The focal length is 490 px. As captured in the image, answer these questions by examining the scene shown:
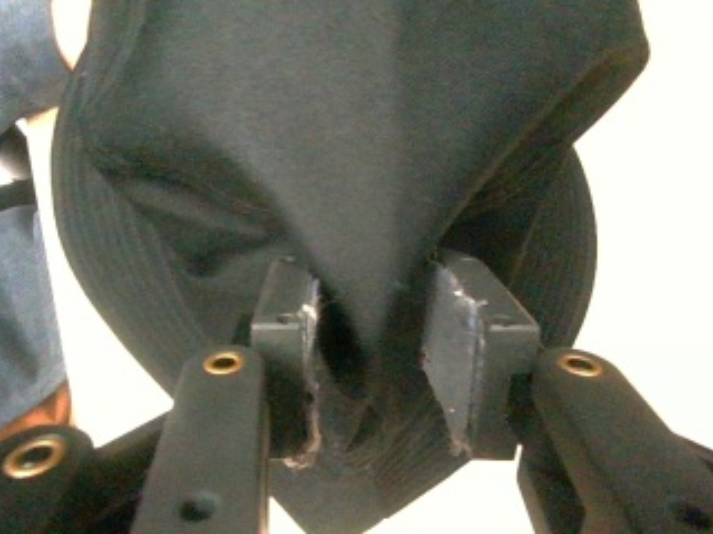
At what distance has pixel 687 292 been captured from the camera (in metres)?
0.40

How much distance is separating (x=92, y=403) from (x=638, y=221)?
460 millimetres

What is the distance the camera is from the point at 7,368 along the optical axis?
36.4 centimetres

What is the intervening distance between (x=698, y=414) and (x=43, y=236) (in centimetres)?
54.6

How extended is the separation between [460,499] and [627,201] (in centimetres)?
27.2

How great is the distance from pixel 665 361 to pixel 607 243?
10.0cm

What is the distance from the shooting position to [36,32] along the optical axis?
1.047 feet

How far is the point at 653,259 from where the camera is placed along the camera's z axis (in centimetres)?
40.0

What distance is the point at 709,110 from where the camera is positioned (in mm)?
422

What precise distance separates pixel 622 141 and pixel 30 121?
1.651ft

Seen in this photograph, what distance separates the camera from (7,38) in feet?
1.05

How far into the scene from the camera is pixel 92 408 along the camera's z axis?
0.37m

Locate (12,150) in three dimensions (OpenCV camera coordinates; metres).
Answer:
(-0.388, -0.132, 0.518)

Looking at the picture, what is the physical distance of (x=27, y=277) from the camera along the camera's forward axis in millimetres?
397

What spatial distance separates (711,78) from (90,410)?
1.900 ft

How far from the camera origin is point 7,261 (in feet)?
1.32

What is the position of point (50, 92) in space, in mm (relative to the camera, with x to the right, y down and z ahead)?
(-236, -135, 355)

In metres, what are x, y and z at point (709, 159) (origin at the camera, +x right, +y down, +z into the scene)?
(0.289, -0.089, 0.415)
